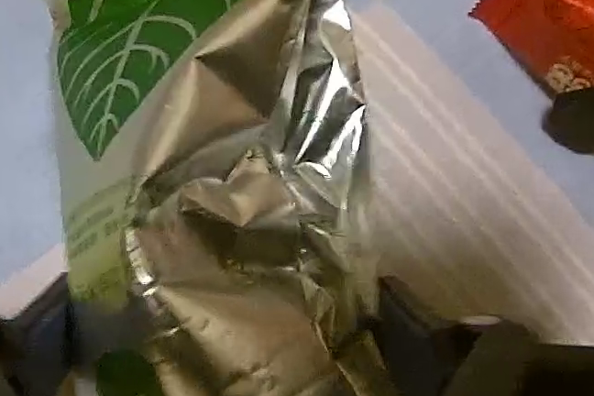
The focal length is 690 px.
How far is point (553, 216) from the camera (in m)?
0.17
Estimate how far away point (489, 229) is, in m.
0.17
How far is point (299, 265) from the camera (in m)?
0.12
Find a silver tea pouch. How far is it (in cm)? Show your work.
Pixel: (210, 107)
Endpoints: (65, 227), (367, 180)
Apparent span = √((367 − 65)² + (227 − 180)²) = 306 px
Actual span ≈ 5.7 cm
Depth = focal length × actual span ÷ apparent span = 690 × 5.7 ÷ 306 = 12.9 cm
